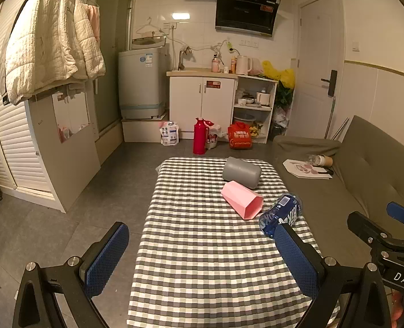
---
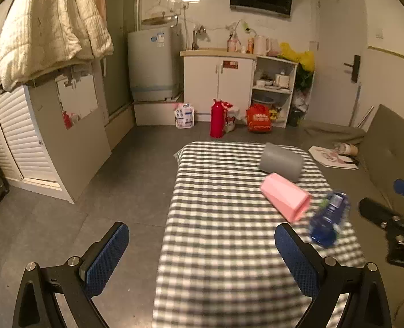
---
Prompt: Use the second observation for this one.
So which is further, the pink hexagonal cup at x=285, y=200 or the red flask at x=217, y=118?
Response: the red flask

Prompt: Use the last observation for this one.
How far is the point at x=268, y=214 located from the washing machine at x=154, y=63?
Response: 1722 millimetres

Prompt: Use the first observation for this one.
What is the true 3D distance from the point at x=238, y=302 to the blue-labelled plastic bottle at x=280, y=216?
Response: Somewhere around 191 millimetres.

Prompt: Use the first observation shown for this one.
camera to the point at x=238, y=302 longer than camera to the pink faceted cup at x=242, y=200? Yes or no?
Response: no

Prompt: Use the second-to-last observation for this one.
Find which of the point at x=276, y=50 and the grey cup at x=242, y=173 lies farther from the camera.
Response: The point at x=276, y=50 is further.

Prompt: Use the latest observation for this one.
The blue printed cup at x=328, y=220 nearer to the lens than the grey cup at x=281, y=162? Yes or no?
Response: yes

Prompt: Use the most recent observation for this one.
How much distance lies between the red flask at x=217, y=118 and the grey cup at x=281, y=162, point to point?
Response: 1243 millimetres

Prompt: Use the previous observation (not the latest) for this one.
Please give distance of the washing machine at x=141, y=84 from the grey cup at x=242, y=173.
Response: About 1647 millimetres, straight-line.

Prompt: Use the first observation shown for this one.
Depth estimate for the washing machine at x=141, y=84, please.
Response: 1659 millimetres from the camera.

